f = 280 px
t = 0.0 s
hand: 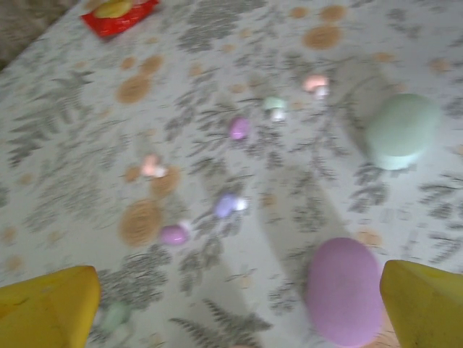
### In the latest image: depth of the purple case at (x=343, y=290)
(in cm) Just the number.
15.6

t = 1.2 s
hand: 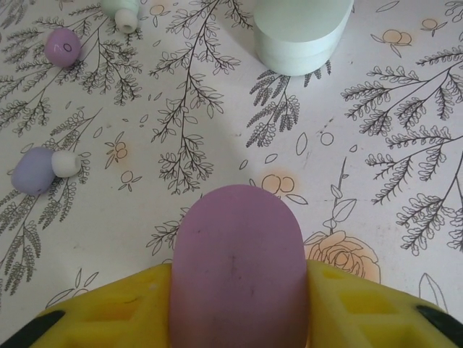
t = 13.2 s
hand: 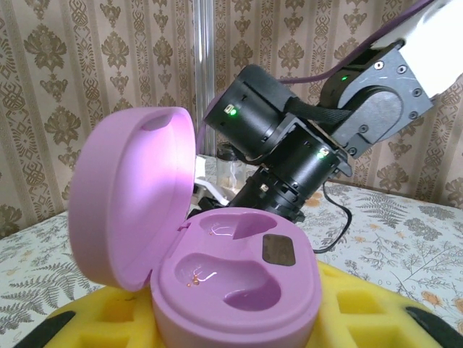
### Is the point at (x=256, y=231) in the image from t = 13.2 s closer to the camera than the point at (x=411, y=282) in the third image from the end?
no

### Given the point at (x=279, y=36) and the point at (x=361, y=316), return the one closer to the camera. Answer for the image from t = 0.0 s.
point at (x=361, y=316)

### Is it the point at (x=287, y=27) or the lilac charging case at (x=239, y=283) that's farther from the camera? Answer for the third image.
point at (x=287, y=27)

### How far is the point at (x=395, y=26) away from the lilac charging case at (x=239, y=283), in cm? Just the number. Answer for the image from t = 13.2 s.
24.7

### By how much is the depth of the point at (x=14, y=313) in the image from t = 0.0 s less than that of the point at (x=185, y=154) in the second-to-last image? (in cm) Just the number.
6.6

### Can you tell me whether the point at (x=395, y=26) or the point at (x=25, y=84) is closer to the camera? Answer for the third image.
point at (x=395, y=26)

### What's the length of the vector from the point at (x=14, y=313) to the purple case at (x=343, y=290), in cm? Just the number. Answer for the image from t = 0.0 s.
14.8

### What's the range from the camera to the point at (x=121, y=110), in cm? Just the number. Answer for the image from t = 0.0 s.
32.2

